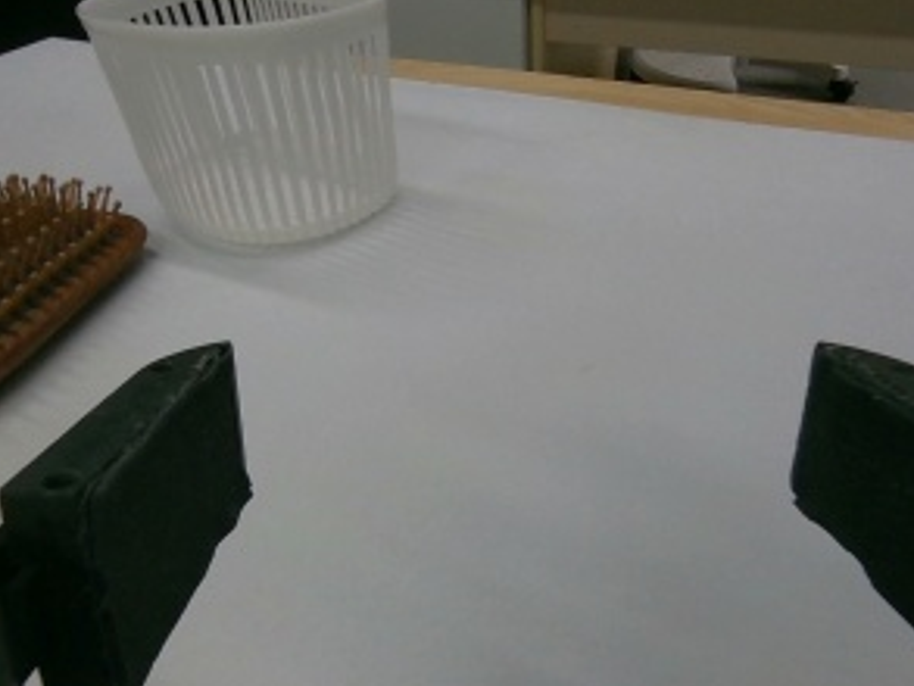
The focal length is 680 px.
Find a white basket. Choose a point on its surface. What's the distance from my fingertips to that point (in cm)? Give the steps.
Where the fingertips would meet: at (510, 385), depth ≈ 11.2 cm
White basket: at (241, 45), depth ≈ 24.2 cm
Ahead = object depth - fingertip depth = 24.2 - 11.2 = 13.0 cm
Right of the fingertips ≈ -8.6 cm
Down from the fingertips ≈ -11.3 cm
Straight-line distance = √(ahead² + right² + down²) = √(13.0² + (-8.6)² + (-11.3)²) = 19.3 cm
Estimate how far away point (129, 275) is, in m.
0.299
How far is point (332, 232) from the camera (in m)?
0.305
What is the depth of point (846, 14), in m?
1.176
